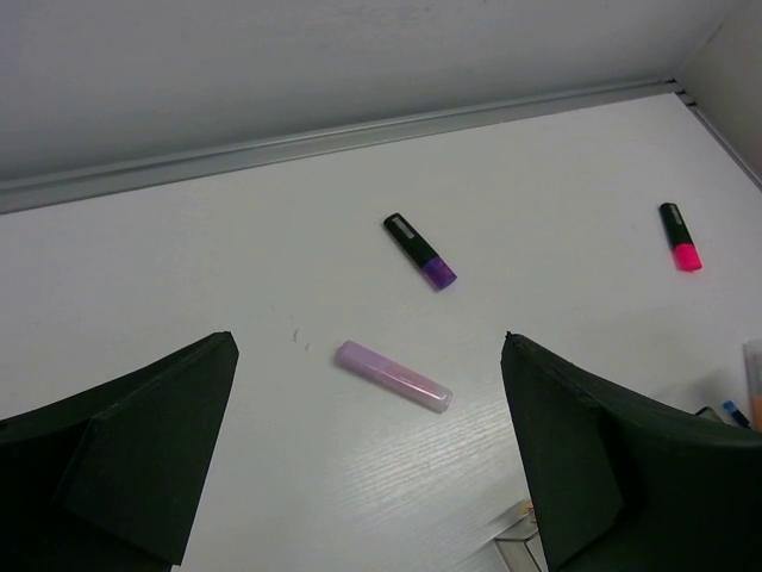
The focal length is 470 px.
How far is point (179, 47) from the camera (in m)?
0.463
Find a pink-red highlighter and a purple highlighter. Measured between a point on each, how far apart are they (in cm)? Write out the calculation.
Pink-red highlighter: pixel (353, 356), depth ≈ 45.0 cm
Purple highlighter: pixel (424, 256), depth ≈ 52.2 cm
Offset in the image plane ≈ 12.6 cm
Depth offset = 52.2 - 45.0 = 7.2 cm
Distance = √(offset in the image plane² + depth offset²) = √(12.6² + 7.2²) = 14.5 cm
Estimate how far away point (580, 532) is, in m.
0.091
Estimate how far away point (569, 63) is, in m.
0.723
